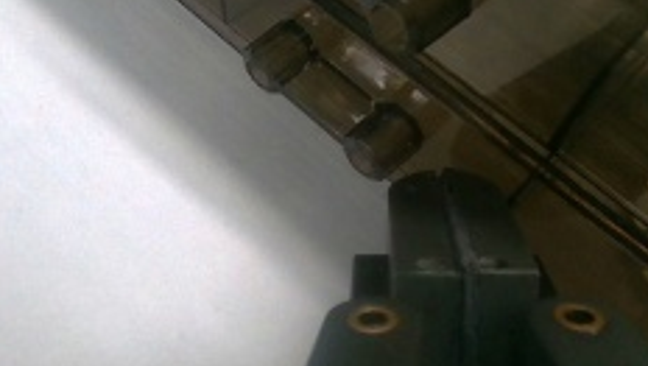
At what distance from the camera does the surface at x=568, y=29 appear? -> 7.2 cm
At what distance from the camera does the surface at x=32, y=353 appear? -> 10.7 cm
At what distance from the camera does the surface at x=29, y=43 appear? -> 13.7 cm
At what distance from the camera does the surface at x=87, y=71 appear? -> 13.5 cm
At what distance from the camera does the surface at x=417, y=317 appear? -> 6.8 cm
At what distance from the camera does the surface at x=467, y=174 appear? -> 9.0 cm
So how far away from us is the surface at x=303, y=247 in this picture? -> 11.7 cm
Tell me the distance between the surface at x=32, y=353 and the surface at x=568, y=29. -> 9.8 cm
